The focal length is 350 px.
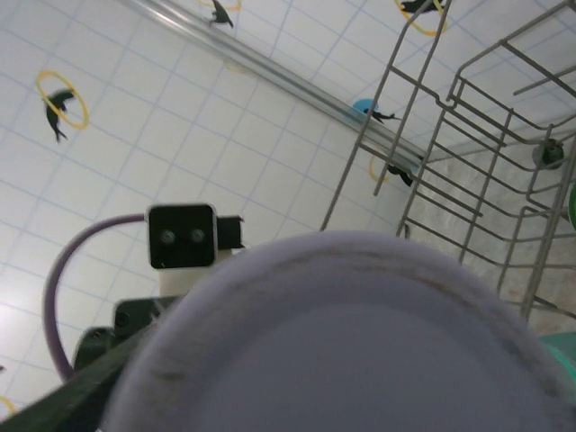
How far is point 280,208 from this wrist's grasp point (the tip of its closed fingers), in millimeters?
630

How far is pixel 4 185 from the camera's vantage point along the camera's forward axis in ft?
1.993

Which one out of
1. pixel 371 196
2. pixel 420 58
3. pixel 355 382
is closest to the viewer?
pixel 355 382

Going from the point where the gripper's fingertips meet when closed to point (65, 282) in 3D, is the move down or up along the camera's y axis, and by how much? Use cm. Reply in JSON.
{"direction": "down", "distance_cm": 8.5}

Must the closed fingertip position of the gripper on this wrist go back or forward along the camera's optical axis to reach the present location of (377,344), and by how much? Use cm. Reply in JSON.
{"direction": "back", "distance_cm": 2.8}

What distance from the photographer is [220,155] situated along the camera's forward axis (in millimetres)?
692

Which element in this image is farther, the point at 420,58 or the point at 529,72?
the point at 420,58

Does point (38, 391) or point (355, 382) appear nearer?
point (355, 382)

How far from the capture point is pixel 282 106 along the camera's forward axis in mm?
717

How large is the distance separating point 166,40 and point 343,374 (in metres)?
0.741

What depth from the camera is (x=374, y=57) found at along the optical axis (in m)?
0.532

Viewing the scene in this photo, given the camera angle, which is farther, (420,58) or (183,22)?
(183,22)

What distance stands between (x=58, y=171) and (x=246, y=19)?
42.6 centimetres

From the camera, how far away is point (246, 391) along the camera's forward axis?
0.213 feet

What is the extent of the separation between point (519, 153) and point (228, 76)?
521mm

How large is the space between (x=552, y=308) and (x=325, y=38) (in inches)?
18.26

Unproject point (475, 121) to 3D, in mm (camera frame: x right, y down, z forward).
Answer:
(301, -154, 570)

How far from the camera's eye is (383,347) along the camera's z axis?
6.6 cm

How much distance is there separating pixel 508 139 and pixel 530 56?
0.148 m

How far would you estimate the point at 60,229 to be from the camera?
24.81 inches

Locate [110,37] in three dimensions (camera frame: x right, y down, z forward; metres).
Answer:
(-0.332, -0.329, 0.639)

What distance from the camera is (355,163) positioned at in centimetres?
75.7

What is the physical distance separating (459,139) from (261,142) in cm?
37.2

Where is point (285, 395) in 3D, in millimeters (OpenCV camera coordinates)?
(-1, 33, 65)

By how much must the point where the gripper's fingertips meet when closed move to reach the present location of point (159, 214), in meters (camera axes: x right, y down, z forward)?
(-0.085, -0.036, 0.127)

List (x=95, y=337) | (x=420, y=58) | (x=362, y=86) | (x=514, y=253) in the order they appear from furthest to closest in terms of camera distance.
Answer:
(x=362, y=86), (x=420, y=58), (x=514, y=253), (x=95, y=337)

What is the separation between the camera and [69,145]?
0.630 m
